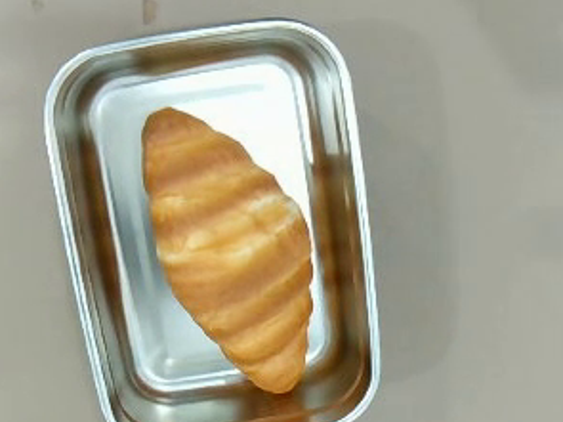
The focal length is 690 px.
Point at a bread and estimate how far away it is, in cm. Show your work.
Position in the image: (233, 247)
Opposite edges: (142, 140), (306, 334)
Apparent size = sqrt((306 - 142)^2 + (334 - 140)^2) = 254 px
Real size: about 11.8 cm
Depth = focal length * real size / apparent size = 690 * 11.8 / 254 = 32.1 cm
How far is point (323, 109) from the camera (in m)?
0.31
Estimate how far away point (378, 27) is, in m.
0.32
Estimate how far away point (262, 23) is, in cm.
28.4
